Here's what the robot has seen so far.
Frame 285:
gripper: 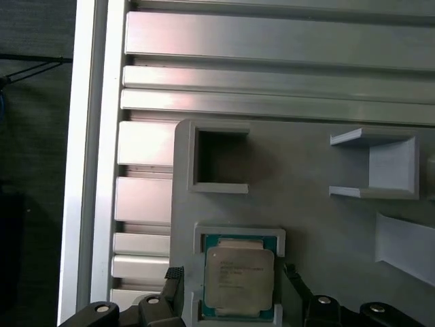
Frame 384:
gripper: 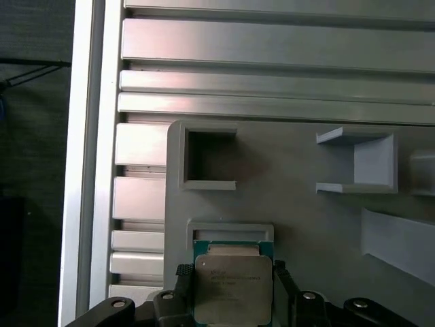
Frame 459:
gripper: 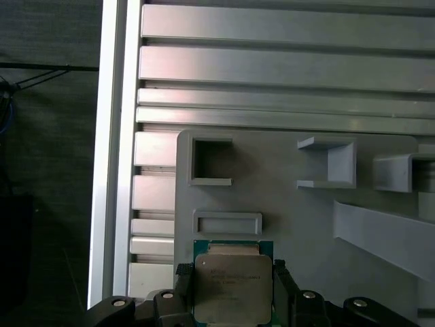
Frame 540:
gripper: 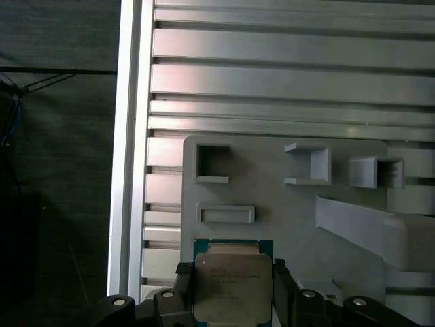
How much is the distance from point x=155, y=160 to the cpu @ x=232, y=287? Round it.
Approx. 7 inches
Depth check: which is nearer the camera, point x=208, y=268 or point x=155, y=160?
Point x=208, y=268
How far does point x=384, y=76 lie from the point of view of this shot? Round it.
Approx. 12 inches
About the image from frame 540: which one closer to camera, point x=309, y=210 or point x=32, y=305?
Point x=309, y=210
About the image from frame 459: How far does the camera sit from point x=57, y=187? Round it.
Approx. 44 inches
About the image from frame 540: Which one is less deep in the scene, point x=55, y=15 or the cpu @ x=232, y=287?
The cpu @ x=232, y=287
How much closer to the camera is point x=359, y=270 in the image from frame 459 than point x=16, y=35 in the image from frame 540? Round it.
37 inches
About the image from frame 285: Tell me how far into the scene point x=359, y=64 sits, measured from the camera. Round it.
Approx. 8 inches
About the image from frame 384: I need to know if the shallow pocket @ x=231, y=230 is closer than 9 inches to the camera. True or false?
True
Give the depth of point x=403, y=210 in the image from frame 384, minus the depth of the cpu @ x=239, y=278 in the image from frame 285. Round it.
1 inch
